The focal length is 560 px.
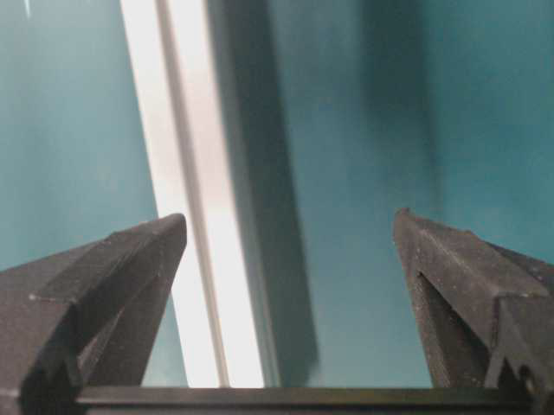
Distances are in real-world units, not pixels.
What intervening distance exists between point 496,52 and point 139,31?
0.151 meters

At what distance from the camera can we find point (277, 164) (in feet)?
0.859

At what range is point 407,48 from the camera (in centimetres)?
25.0

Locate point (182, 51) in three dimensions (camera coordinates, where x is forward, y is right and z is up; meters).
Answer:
(0.220, -0.036, 0.064)

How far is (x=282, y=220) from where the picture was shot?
265 millimetres

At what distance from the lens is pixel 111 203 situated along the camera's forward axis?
0.267 m

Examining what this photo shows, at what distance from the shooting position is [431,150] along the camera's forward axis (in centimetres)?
25.6

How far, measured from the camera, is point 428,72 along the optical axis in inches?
9.86

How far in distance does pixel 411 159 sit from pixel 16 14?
192 mm

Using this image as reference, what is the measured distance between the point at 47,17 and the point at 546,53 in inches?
8.75

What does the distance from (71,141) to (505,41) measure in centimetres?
20.2

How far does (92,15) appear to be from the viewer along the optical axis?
25.4cm

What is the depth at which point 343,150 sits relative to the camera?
0.259 m

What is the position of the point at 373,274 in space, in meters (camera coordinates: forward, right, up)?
(0.265, 0.047, -0.028)

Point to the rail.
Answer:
[186, 174]
